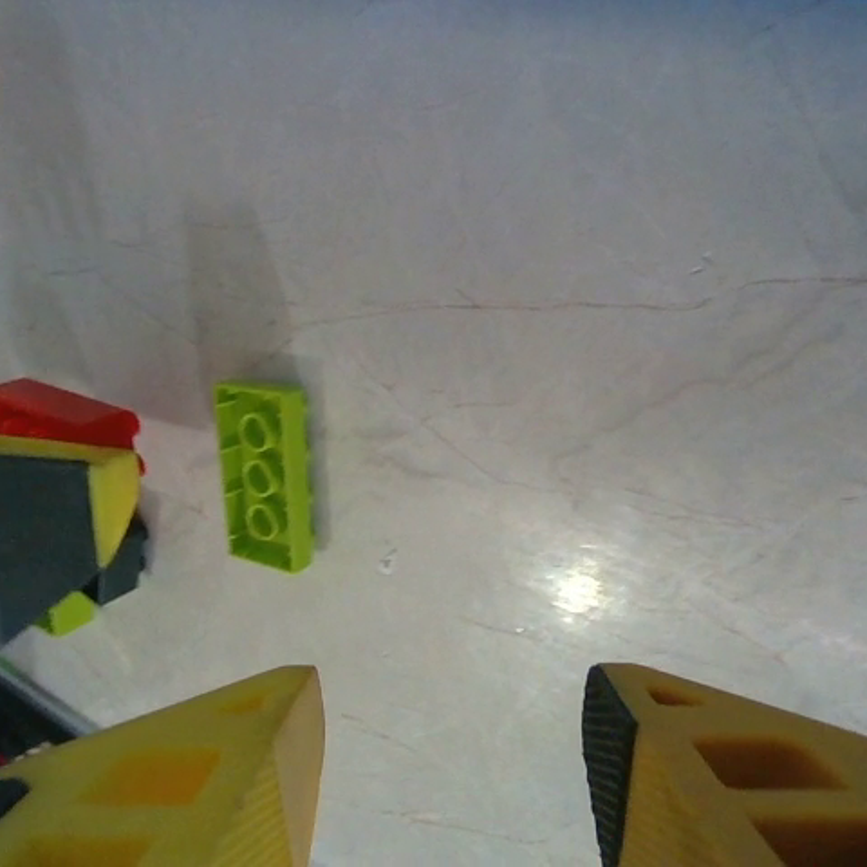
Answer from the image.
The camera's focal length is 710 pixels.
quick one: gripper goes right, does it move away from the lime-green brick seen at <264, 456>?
yes
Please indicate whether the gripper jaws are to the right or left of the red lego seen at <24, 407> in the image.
right
